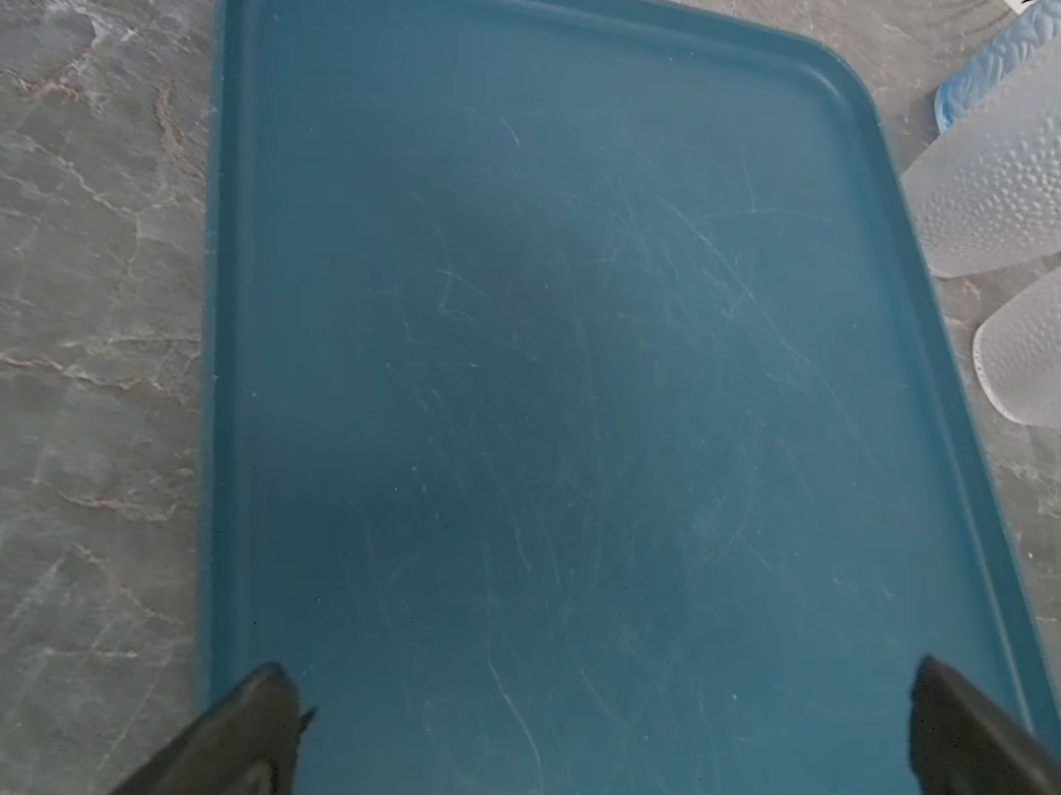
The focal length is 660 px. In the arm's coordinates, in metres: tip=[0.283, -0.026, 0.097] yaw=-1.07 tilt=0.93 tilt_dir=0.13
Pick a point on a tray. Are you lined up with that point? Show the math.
Tray: at (602, 537)
Spot straight below the gripper: (441, 654)
Error right in the picture: about 0.046 m
Error up in the picture: about 0.028 m
Picture right, in the arm's axes = (cos(yaw), sin(yaw)) = (cos(-1.07), sin(-1.07)) = (0.480, -0.877)
Picture up, in the arm's axes = (-sin(yaw), cos(yaw)) = (0.877, 0.480)
Move = error right * picture right + error up * picture up = 0.046 * (0.480, -0.877) + 0.028 * (0.877, 0.480) = (0.047, -0.027) m
New position = tip + move = (0.283, -0.026) + (0.047, -0.027) = (0.330, -0.053) m
Distance to move = sqrt(0.047^2 + (-0.027)^2) = 0.054 m
Lined up (within 0.02 m)? 0.054 >= 0.02, so no
